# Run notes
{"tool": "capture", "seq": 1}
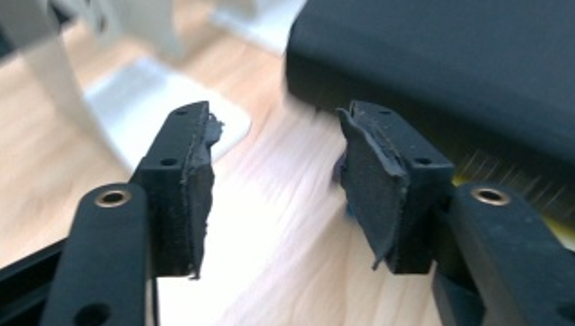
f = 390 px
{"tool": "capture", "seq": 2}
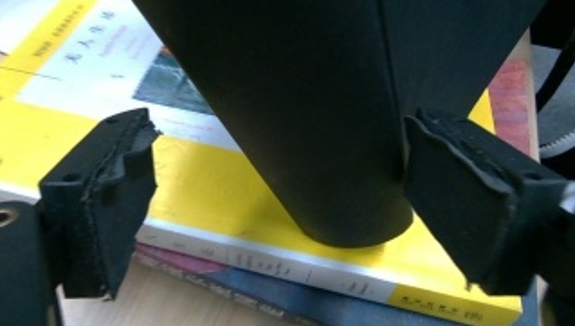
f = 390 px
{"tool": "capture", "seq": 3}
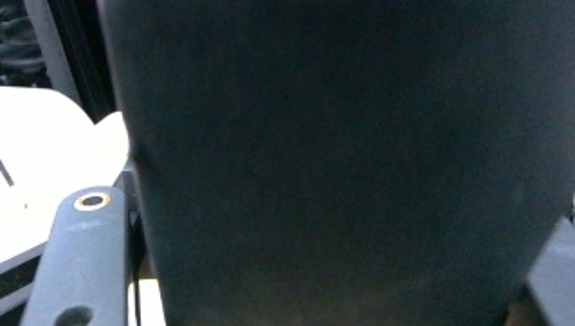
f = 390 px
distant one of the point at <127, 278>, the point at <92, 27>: point at <92, 27>
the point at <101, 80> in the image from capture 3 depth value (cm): 138
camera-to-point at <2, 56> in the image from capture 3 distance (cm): 152
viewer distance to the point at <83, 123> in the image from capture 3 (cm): 29
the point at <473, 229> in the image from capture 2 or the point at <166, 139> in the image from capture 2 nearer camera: point at <473, 229> in the image from capture 2
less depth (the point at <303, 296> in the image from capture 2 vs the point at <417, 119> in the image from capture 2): point at <417, 119> in the image from capture 2
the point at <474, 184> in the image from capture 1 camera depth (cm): 8
